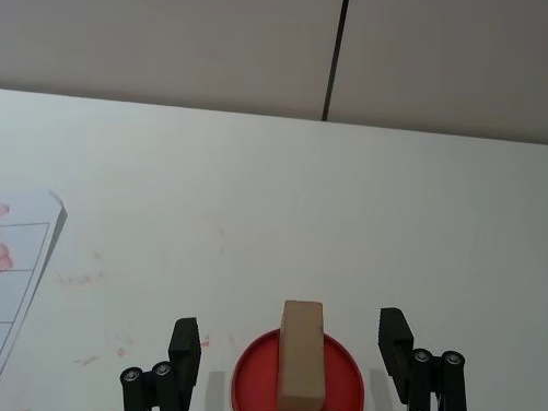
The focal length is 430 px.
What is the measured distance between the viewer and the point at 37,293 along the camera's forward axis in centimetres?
24.5

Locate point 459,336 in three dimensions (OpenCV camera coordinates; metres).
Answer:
(0.106, 0.075, 0.241)

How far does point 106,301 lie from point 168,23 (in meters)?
0.209

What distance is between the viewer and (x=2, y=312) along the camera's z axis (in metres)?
0.237

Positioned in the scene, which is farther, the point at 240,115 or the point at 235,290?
the point at 240,115

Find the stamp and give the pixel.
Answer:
(300, 354)

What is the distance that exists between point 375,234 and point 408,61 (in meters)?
0.136

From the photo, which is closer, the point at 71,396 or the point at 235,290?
the point at 71,396

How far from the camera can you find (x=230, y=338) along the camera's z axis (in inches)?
9.24

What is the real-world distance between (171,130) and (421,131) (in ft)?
0.673

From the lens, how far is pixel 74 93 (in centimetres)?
38.3

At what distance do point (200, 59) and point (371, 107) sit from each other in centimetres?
14.2

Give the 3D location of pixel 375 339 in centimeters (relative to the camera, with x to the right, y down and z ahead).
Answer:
(5.7, 7.5, 23.8)

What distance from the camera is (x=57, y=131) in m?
0.331

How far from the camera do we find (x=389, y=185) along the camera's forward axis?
0.312 metres

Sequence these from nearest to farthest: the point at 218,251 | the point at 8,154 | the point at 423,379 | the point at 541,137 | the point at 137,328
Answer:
the point at 423,379 → the point at 137,328 → the point at 218,251 → the point at 8,154 → the point at 541,137

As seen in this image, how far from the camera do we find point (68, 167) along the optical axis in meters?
0.305

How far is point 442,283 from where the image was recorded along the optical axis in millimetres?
263
